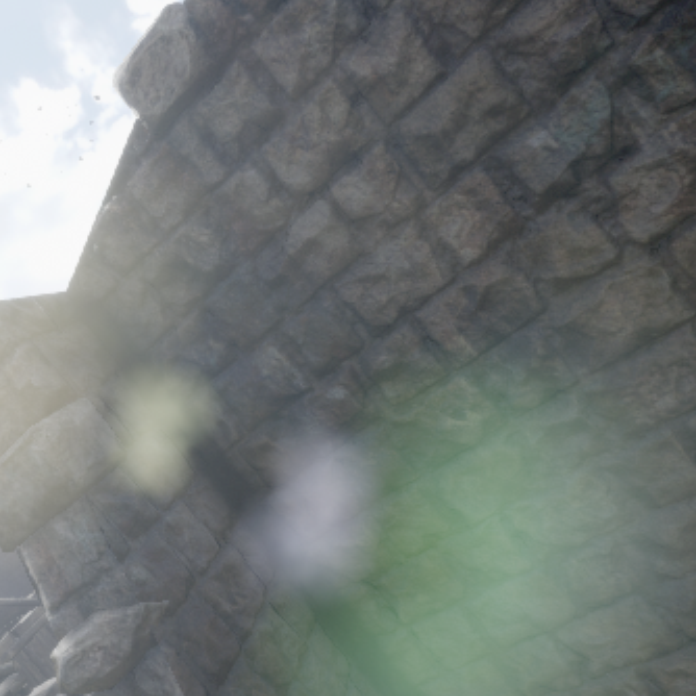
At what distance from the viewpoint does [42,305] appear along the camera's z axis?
4509 millimetres

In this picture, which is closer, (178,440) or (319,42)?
(319,42)

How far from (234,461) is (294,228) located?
1.73 meters

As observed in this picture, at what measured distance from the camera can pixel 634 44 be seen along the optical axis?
4.02 meters

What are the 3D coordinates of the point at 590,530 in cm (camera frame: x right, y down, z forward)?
(154, 122, 455)

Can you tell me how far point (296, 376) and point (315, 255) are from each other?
0.81 metres

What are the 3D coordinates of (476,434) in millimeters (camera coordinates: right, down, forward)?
(800, 598, 4551)

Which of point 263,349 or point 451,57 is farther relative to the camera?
point 263,349

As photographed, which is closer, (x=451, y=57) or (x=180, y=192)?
(x=451, y=57)

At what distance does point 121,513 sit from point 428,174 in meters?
2.72

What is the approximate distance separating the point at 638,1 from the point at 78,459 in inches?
149

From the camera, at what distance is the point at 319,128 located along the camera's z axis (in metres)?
4.34

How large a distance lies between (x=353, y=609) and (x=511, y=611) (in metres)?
1.13

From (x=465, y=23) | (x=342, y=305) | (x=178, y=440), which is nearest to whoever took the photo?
(x=465, y=23)

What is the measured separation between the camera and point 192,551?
415 centimetres

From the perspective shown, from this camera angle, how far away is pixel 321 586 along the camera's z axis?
16.4 ft

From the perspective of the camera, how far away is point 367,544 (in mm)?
4856

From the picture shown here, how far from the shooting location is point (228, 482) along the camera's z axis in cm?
496

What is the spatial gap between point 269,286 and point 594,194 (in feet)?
6.33

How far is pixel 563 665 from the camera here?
15.7 feet

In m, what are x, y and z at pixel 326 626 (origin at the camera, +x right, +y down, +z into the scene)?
(-0.17, 2.15, 4.91)

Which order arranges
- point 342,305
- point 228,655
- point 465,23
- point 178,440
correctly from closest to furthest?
point 228,655, point 465,23, point 342,305, point 178,440

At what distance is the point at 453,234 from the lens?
14.2 feet
